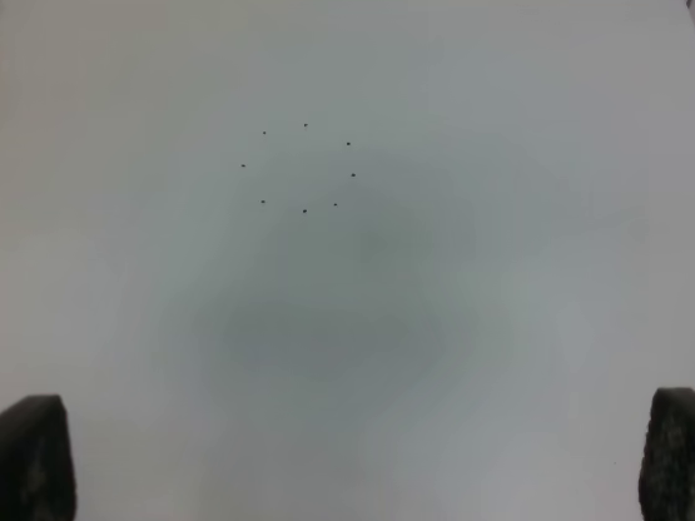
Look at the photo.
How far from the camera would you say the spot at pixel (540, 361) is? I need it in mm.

The spot at pixel (540, 361) sits about 432 mm away.

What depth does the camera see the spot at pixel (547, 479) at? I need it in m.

Roughly 0.388 m from the viewpoint.

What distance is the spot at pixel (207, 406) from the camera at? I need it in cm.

About 40.8 cm.

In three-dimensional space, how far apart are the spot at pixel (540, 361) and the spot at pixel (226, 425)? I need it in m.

That's roughly 0.177 m.

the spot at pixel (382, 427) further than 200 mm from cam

yes

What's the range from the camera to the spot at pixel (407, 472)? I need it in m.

Roughly 0.388 m from the viewpoint.

